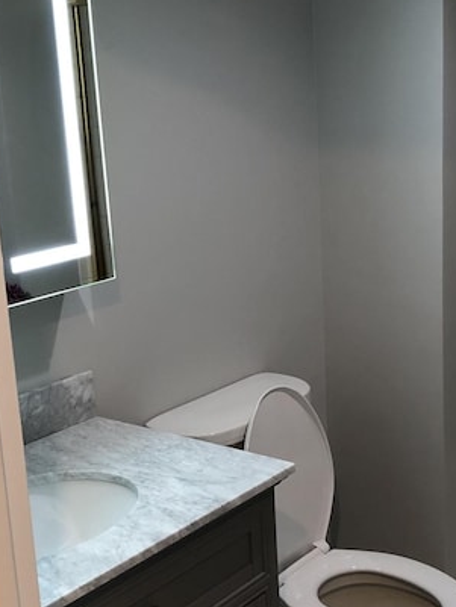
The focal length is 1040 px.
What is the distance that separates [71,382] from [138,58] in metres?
0.72

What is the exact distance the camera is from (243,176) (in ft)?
8.59

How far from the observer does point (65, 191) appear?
82.8 inches

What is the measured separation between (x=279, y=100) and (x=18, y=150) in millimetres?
905

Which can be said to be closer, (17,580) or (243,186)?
(17,580)

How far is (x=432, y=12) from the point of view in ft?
8.45

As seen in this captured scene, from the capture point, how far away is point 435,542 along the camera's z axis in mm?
2861

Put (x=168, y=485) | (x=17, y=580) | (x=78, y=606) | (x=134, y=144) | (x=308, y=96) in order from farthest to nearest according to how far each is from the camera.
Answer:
(x=308, y=96)
(x=134, y=144)
(x=168, y=485)
(x=78, y=606)
(x=17, y=580)

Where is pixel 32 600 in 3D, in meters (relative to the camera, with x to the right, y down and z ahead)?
(-0.22, 0.34, 1.18)

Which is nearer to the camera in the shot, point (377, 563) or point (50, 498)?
point (50, 498)

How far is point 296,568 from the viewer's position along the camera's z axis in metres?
2.52

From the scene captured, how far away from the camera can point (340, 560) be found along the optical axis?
2.54 metres

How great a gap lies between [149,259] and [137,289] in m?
0.08

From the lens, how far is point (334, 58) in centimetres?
277

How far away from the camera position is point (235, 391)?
2.57m

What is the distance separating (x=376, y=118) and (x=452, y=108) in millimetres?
199

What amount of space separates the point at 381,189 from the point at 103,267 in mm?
900

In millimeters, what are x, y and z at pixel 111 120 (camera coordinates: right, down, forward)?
(-249, -392, 2255)

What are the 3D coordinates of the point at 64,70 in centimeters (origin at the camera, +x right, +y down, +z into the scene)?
(-32, -45, 206)

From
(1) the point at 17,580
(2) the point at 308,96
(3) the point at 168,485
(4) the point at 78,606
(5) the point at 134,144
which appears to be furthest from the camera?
(2) the point at 308,96

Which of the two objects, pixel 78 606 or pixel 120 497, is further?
pixel 120 497

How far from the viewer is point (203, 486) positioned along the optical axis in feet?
6.22

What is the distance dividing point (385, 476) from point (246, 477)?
108 centimetres
